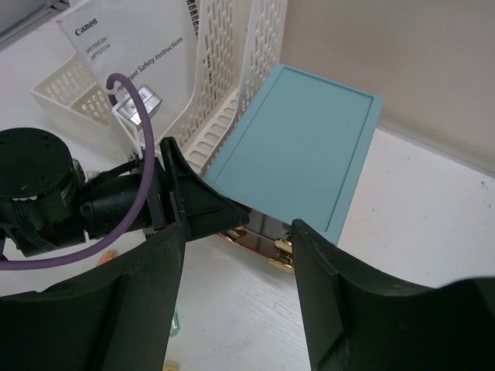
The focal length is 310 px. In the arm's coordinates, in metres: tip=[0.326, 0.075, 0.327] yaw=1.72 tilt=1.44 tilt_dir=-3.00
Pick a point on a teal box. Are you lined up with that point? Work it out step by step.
Teal box: at (289, 162)
Spot straight below the gripper: (236, 325)
Gap right in the picture ≈ 0.060 m
Gap up in the picture ≈ 0.155 m
Picture right, in the arm's axes = (cos(yaw), sin(yaw)) = (cos(1.72), sin(1.72)) = (-0.149, 0.989)
Picture up, in the arm's axes = (-sin(yaw), cos(yaw)) = (-0.989, -0.149)
Move = gap right * picture right + gap up * picture up = 0.060 * (-0.149, 0.989) + 0.155 * (-0.989, -0.149) = (-0.162, 0.036) m
Target = tip + move = (0.326, 0.075) + (-0.162, 0.036) = (0.164, 0.111) m
Distance to move = sqrt((-0.162)^2 + 0.036^2) = 0.166 m
Lined up (within 0.02 m)? 0.166 >= 0.02, so no
